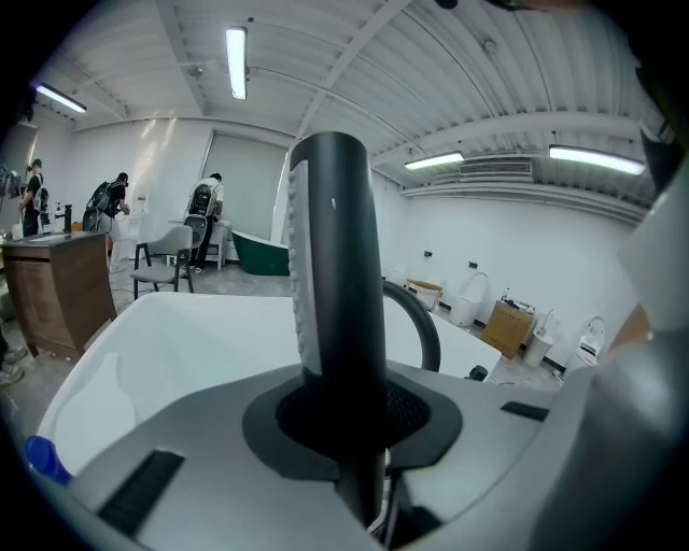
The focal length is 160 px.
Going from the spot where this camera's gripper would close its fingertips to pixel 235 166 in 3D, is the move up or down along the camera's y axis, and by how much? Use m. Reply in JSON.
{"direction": "up", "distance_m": 2.160}

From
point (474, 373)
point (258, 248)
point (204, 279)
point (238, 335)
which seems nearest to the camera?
point (474, 373)

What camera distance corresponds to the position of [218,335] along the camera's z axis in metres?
0.533

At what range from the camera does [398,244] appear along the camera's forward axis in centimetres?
453.3

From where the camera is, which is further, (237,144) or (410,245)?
(410,245)

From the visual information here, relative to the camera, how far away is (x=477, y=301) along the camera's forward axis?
2461mm

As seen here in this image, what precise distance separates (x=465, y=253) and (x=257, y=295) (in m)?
3.822

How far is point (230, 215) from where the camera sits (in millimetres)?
2597

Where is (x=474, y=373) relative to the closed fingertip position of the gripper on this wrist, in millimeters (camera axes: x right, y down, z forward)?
(337, 209, 228)

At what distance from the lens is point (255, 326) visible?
614mm

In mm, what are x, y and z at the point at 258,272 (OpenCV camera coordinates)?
(-1495, -85, 2559)

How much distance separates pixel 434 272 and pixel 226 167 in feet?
16.050

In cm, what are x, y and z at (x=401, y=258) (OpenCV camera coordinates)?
(151.0, -53.6, 444.0)

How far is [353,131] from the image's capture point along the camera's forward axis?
2.357 meters

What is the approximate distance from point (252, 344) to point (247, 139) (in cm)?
373.8

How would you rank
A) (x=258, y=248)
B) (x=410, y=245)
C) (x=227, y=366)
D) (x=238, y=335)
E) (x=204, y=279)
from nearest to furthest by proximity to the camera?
(x=227, y=366), (x=238, y=335), (x=204, y=279), (x=258, y=248), (x=410, y=245)

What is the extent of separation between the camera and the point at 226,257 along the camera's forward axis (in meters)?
2.674

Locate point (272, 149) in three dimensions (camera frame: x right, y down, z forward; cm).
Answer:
(-148.0, -257.1, 257.7)

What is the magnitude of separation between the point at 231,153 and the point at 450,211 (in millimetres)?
4710

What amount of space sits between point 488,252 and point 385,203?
2.667 metres

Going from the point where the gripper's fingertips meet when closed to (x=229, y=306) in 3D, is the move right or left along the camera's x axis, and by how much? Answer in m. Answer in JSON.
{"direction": "left", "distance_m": 0.487}

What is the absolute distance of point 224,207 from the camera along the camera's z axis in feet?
8.158

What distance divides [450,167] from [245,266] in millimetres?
4300

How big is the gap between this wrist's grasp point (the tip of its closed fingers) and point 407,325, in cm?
82.6

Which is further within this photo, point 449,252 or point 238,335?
point 449,252

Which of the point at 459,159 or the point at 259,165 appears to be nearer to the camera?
the point at 459,159

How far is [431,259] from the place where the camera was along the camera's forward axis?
364.9 cm
